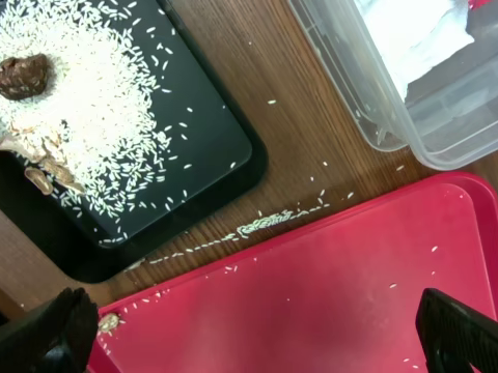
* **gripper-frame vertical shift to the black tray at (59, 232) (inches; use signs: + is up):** -3.2
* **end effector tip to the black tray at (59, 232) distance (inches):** 9.5
